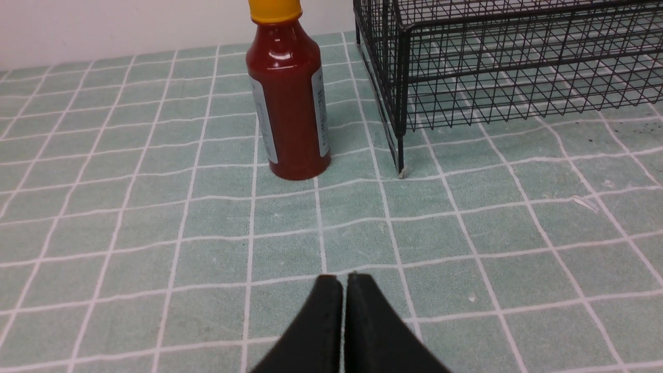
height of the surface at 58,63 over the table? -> 0.0 centimeters.
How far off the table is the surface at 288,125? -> 5.0 centimeters.
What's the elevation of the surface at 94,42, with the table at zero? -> 1.8 centimeters.
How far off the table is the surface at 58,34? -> 3.1 centimeters.
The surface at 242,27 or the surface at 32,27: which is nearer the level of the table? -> The surface at 242,27.
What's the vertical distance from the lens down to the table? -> 23.4 centimeters.
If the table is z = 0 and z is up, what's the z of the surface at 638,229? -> 0.0 centimeters.
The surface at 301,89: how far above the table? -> 7.6 centimeters.
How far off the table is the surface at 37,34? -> 3.4 centimeters.
